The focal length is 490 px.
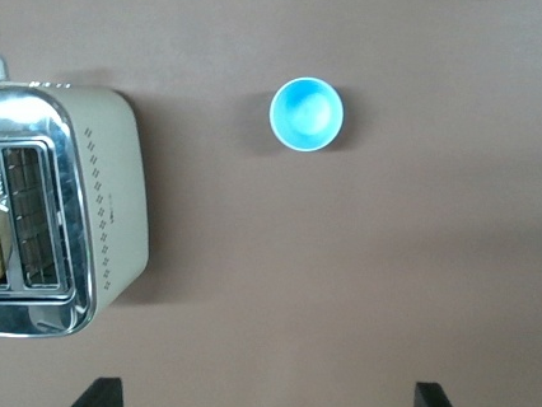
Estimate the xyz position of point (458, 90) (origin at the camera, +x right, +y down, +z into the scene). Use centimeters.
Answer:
(22.5, -13.5, 58.2)

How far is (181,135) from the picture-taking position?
630 millimetres

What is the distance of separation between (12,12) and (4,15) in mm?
11

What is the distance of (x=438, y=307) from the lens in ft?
2.10

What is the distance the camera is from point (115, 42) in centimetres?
61.6

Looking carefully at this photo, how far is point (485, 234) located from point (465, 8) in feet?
0.90

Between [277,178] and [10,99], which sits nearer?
[10,99]

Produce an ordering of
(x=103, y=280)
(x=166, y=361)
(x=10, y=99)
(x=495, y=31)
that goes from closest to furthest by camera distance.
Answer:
(x=10, y=99) → (x=103, y=280) → (x=495, y=31) → (x=166, y=361)

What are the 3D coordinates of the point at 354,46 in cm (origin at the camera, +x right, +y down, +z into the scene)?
(9.9, -18.6, 58.6)

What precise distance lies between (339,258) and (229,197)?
0.16 meters

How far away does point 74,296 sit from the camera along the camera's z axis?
49.7 cm

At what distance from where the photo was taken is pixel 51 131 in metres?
0.46

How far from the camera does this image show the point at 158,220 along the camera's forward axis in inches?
25.85

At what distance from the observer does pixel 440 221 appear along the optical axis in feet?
2.02

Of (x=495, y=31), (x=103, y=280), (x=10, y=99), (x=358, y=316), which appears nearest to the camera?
(x=10, y=99)

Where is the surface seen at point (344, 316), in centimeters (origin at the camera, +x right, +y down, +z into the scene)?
(9.9, 15.2, 65.6)

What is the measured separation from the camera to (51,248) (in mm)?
522

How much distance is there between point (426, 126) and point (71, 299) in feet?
1.45

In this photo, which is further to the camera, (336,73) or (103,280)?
(336,73)

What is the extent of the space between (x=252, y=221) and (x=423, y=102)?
0.26m

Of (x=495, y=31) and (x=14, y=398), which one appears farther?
(x=14, y=398)

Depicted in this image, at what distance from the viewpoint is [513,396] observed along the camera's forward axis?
653mm

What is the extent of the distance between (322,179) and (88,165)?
0.905ft
